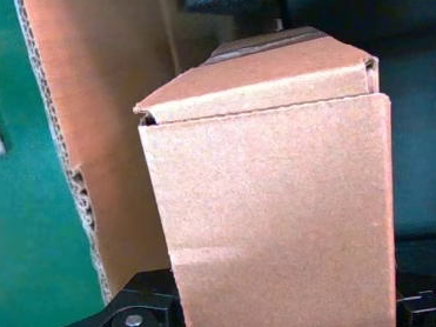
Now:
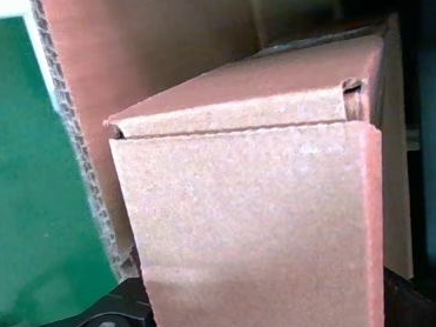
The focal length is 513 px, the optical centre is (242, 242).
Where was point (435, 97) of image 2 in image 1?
hidden
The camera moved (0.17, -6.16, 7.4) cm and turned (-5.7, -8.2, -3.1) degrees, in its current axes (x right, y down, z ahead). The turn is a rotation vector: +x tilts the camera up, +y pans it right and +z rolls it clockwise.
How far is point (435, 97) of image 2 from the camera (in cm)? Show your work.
In image 1: hidden, so can't triangulate
Estimated depth ~ 32.2 cm
